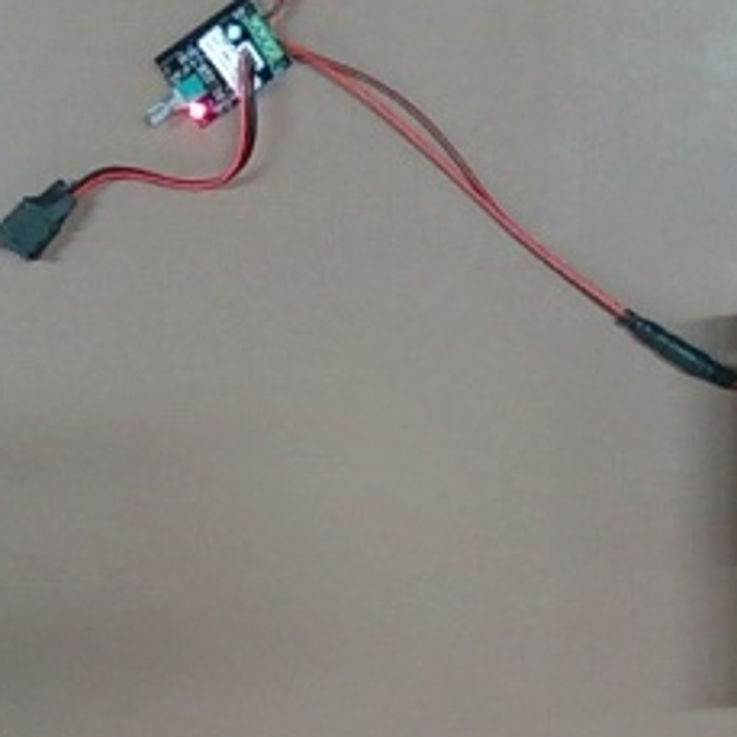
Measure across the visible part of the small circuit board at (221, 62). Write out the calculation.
Actual size ~ 6.5 cm
Endpoints: (149, 114), (270, 28)
Size in the image = sqrt((270 - 149)**2 + (114 - 28)**2) = 148 px
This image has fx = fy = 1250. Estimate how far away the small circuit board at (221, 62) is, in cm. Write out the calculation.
Depth = focal length * actual size / size in the image = 1250 * 6.5 / 148 = 54.9 cm
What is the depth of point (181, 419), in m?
0.581
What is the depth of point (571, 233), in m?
0.556
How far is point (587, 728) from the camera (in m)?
0.612
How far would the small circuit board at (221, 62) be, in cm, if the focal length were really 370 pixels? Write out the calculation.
Depth = focal length * actual size / size in the image = 370 * 6.5 / 148 = 16.2 cm
